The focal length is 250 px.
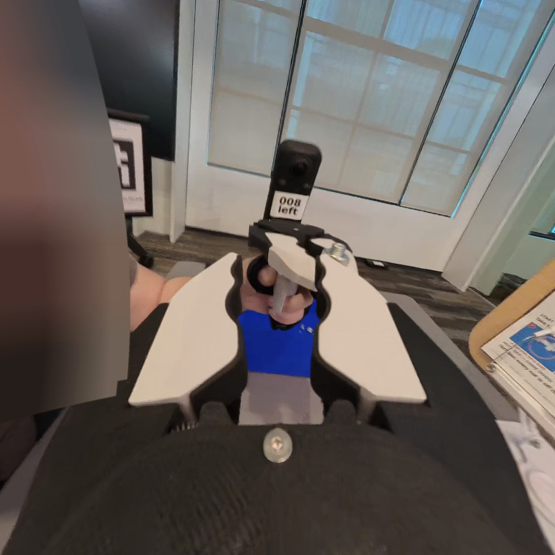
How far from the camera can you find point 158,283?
0.436m

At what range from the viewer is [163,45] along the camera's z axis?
1.040 metres

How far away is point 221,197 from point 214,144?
1.742 ft

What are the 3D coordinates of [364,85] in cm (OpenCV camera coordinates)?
(85.4, -190.4, 240.0)

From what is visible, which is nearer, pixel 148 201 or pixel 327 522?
pixel 327 522

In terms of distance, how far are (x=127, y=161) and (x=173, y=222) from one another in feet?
6.034

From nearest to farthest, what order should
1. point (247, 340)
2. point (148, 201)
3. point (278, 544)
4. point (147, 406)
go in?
point (278, 544) < point (147, 406) < point (247, 340) < point (148, 201)

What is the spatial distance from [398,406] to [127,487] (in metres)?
0.058

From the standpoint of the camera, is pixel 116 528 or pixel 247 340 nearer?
pixel 116 528

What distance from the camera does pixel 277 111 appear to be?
246.3 cm

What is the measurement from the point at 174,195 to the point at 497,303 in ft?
12.264

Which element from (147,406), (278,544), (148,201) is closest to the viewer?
(278,544)

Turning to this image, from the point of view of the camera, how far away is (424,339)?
0.259 ft

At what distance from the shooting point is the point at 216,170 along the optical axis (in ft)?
8.638

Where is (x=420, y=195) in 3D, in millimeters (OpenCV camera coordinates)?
(1706, -994, 2943)

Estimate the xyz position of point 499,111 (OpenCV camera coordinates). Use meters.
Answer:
(2.347, -1.771, 2.561)

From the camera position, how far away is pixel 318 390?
77 mm

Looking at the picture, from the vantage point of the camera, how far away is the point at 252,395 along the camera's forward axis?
0.414 meters

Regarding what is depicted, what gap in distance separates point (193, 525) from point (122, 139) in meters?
0.938

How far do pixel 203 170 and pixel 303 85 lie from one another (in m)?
1.288

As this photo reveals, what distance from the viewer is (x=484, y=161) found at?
8.924 ft

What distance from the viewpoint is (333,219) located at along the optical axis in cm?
294.8
